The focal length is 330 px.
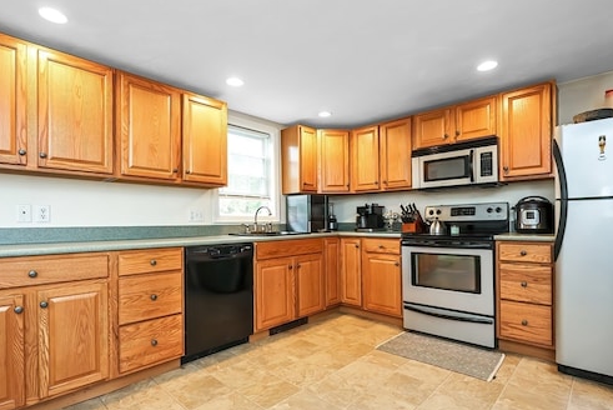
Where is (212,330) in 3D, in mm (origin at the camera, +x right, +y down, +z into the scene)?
(-740, 994, 2502)

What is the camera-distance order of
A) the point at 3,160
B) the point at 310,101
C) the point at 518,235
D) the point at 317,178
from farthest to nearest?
the point at 317,178 → the point at 310,101 → the point at 518,235 → the point at 3,160

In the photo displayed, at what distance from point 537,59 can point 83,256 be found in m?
3.38

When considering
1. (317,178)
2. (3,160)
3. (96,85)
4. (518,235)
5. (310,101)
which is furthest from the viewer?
(317,178)

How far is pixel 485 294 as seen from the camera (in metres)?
2.70

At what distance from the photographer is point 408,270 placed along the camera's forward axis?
314cm

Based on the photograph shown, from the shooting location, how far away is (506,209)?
3.16 metres

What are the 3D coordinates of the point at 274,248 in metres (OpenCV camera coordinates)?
(-0.30, 0.41, 3.01)

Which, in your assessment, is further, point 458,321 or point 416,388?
point 458,321

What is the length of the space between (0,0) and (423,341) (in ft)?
12.0

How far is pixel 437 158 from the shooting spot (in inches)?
131

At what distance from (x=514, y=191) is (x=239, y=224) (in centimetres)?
274

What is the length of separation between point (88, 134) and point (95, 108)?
194mm

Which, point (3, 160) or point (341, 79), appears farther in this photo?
point (341, 79)

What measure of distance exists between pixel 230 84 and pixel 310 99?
79cm

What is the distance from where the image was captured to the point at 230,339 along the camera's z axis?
103 inches

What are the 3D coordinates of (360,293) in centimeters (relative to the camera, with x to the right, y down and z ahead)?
(58, 97, 353)

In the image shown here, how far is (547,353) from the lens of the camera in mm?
2473

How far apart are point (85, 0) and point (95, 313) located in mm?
1734

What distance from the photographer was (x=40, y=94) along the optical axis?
2010mm

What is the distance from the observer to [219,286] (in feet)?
8.38

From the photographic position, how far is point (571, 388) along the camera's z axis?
6.78ft

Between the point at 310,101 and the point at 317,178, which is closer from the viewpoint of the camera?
the point at 310,101
